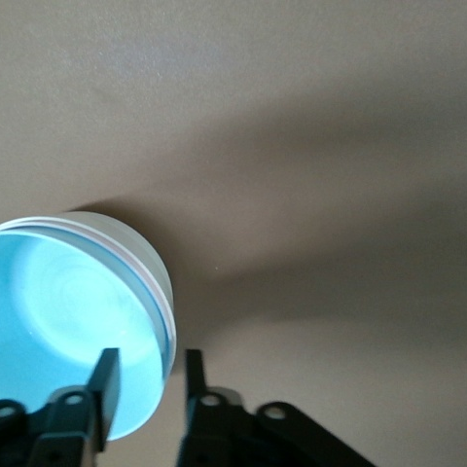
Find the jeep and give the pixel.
No jeep in view
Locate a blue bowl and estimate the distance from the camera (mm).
[49, 322], 227 millimetres
